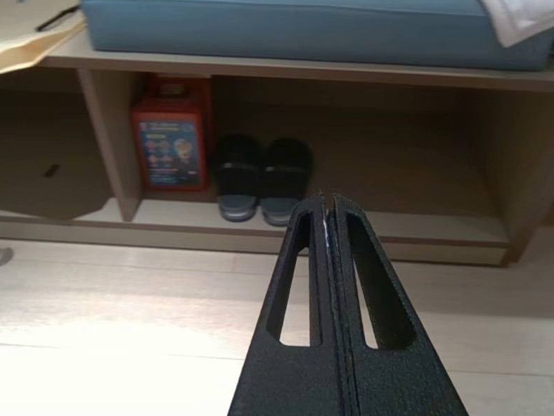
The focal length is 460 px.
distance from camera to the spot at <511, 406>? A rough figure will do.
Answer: I'd estimate 0.75 metres.
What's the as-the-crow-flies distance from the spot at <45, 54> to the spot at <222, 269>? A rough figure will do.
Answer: Close to 0.50 metres.
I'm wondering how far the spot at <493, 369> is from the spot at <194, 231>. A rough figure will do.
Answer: About 0.63 metres.
